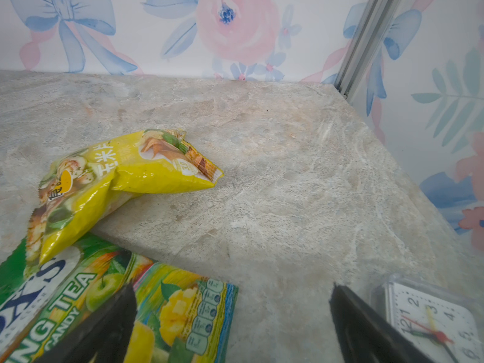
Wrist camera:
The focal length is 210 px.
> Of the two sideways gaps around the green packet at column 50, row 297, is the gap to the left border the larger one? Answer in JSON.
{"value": "no"}
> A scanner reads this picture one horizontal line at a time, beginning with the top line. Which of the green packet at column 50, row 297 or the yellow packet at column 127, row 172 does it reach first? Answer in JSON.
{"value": "the yellow packet"}
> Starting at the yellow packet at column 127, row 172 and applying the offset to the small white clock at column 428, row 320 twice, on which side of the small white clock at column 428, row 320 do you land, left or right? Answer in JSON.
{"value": "right"}
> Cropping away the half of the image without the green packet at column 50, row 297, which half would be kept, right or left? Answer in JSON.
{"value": "left"}
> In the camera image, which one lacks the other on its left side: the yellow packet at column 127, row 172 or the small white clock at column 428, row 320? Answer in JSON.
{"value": "the yellow packet"}
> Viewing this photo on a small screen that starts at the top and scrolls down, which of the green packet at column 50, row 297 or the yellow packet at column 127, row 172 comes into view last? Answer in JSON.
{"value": "the green packet"}
